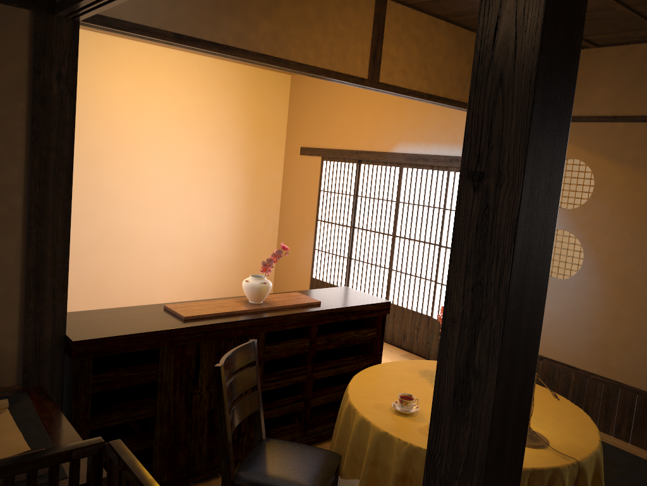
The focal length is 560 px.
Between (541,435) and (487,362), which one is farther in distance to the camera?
(541,435)

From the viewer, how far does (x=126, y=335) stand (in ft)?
9.16

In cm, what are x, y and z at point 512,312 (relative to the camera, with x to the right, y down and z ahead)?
(27, 12, 79)

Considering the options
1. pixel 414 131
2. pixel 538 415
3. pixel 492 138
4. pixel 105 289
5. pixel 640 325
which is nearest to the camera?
pixel 492 138

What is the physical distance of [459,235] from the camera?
834 millimetres

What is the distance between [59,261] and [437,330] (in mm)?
4028

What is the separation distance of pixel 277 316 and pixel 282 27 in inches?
67.1

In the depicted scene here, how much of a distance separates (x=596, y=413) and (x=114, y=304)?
5.06 meters

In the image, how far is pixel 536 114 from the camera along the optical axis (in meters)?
0.75

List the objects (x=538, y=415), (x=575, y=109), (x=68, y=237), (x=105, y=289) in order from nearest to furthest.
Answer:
(x=68, y=237), (x=538, y=415), (x=575, y=109), (x=105, y=289)

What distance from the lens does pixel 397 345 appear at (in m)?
6.20

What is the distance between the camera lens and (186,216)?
690 cm

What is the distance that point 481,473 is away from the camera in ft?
2.64

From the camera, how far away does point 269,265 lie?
358 centimetres

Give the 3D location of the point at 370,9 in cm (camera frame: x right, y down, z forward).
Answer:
(31, -142, 366)

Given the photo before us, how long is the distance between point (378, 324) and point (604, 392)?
1.99 m

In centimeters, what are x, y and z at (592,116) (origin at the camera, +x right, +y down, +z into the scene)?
(217, -89, 452)

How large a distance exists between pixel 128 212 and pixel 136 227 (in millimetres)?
195

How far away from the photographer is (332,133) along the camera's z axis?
6962 mm

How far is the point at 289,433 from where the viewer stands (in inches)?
142

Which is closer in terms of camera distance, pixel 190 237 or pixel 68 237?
pixel 68 237

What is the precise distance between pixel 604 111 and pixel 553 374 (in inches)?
87.4

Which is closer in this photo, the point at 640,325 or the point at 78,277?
the point at 640,325
